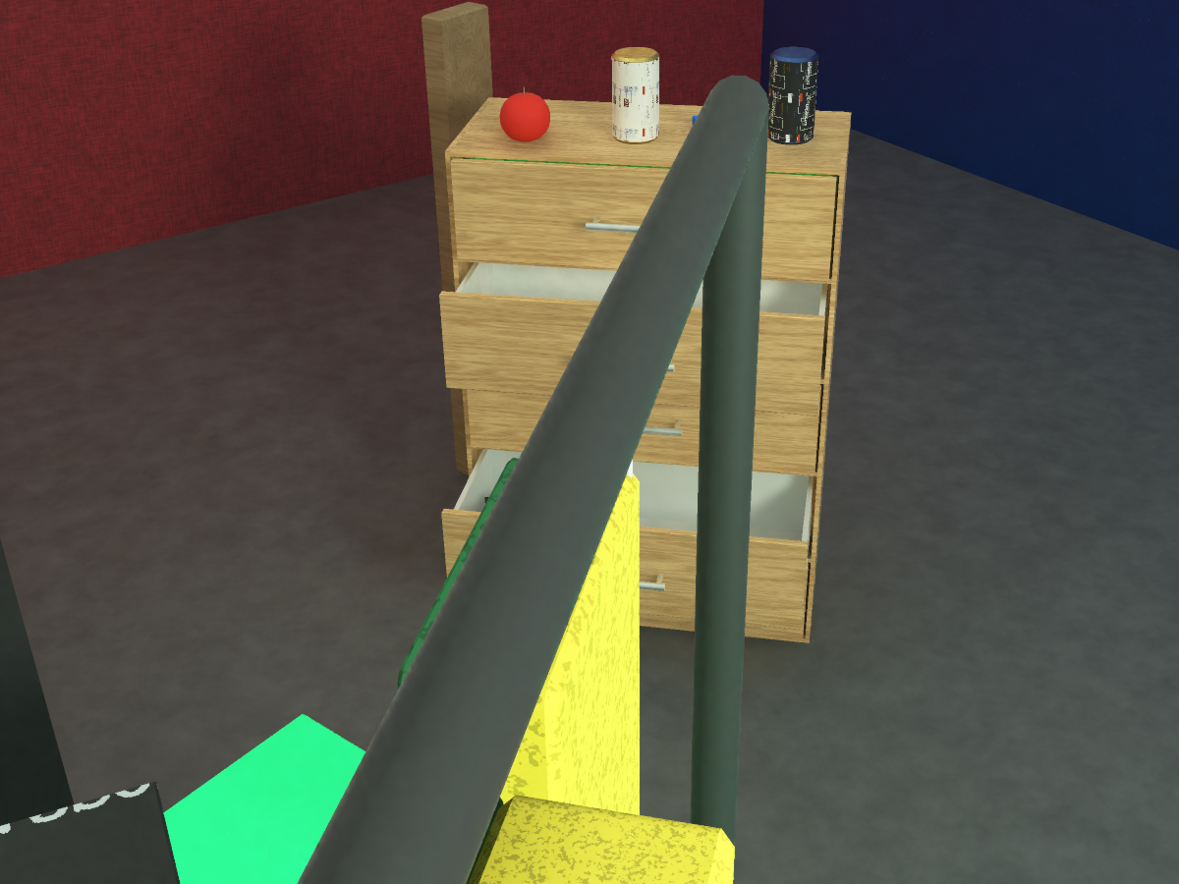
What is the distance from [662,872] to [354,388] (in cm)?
297.8

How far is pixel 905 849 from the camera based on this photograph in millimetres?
1947

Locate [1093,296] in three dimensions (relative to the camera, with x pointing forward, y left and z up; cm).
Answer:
(343.8, -120.9, 35.0)

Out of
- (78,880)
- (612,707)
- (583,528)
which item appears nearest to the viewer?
(583,528)

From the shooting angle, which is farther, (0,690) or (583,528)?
(0,690)

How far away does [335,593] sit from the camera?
2.470 metres

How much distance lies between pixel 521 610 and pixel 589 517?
29 millimetres

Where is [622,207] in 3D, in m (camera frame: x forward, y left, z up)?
(1.993, -0.046, 0.326)

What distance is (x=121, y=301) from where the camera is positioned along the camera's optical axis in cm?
351.7

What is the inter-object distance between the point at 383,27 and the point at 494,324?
2.226 m

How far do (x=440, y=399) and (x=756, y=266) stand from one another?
2.657 m

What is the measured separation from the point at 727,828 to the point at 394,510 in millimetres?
2188

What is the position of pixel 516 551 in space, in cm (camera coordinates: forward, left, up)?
(20.6, 1.1, -1.6)

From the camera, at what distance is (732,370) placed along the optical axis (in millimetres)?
442

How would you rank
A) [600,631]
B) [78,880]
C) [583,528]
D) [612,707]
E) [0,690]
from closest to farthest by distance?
[583,528]
[600,631]
[612,707]
[78,880]
[0,690]

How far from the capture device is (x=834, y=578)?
2482 millimetres

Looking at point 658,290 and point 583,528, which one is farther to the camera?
point 658,290

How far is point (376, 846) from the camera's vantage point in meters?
0.158

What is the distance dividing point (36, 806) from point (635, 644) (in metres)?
1.035

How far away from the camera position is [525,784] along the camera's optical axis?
0.246 meters

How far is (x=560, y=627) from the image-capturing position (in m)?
0.203

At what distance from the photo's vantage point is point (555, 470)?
224mm
